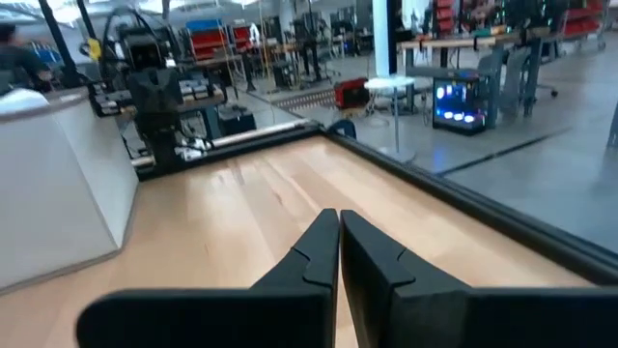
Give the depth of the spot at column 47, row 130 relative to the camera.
13.5 in

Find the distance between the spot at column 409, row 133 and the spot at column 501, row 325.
143.3 in

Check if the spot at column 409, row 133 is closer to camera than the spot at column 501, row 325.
No

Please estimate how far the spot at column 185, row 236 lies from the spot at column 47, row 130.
8.3 in

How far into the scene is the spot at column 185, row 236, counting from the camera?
17.9 in

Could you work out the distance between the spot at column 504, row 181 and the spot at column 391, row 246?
102.7 in

